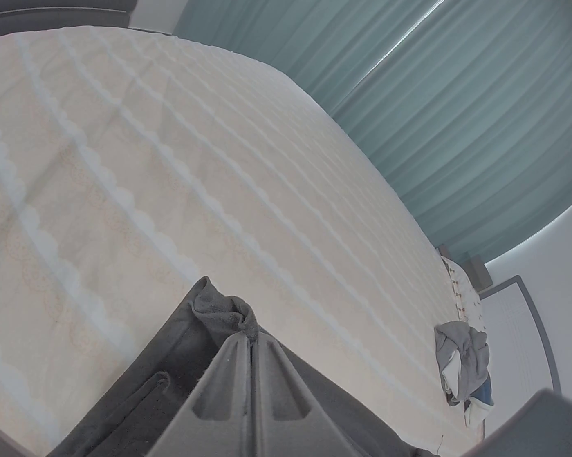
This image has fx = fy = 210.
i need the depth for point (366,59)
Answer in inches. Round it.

44 in

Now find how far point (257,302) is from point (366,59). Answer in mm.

1576 mm

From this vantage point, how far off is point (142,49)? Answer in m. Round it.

0.29 m

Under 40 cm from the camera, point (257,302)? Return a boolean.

true

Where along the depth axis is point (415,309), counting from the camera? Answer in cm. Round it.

49 cm

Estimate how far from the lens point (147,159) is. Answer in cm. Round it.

19 cm

